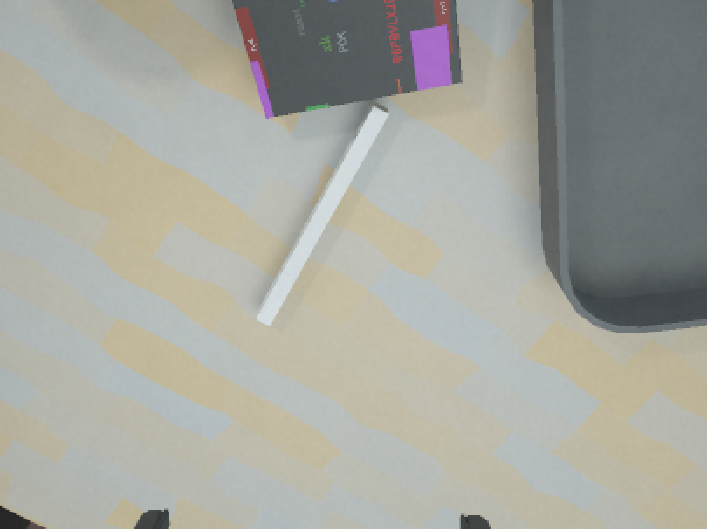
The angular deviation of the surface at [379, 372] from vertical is 90°.
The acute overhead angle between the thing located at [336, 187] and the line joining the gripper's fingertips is 62°.
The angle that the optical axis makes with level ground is 65°.
